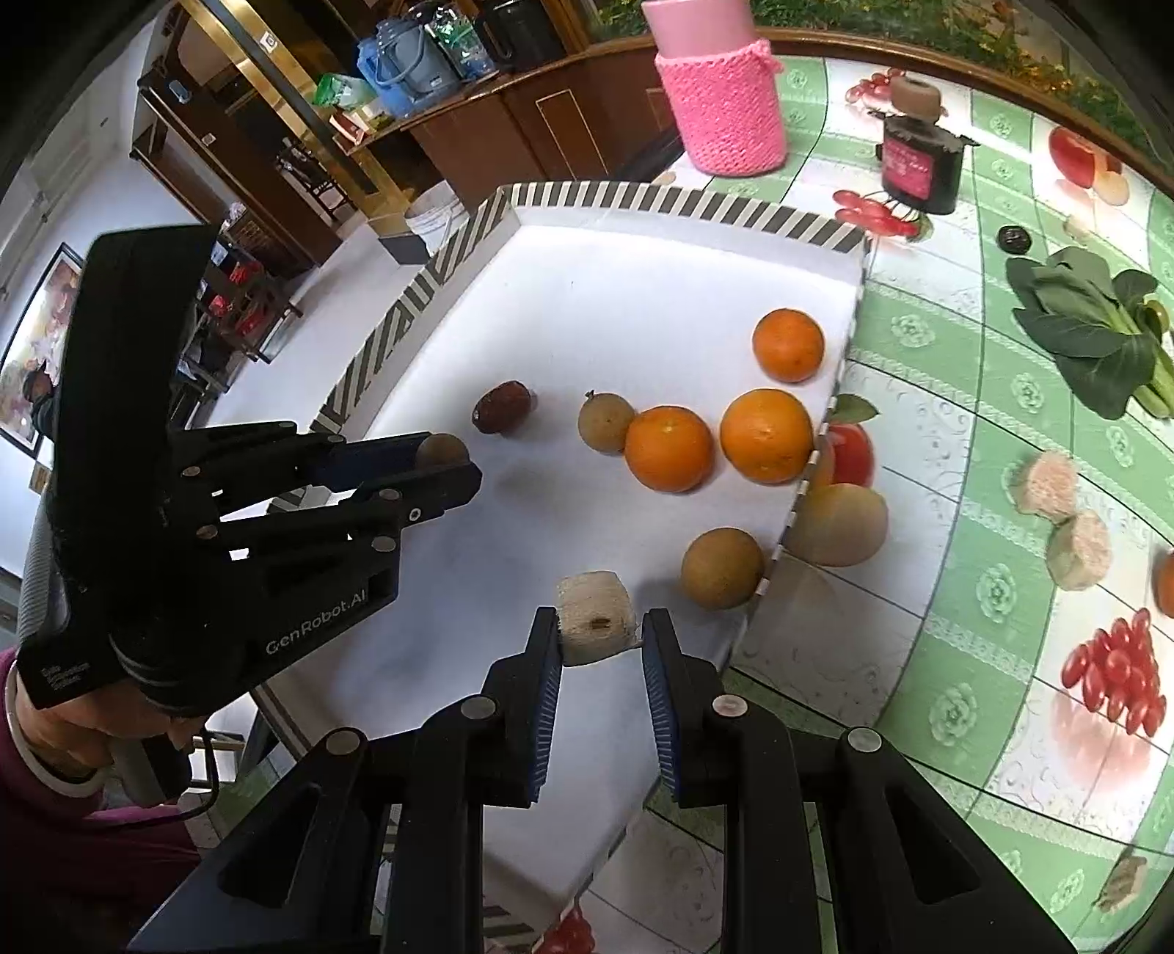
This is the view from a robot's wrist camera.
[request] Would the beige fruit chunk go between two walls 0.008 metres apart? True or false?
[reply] false
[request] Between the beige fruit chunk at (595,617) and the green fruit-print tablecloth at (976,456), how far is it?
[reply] 0.17 metres
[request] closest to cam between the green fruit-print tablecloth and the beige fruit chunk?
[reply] the beige fruit chunk
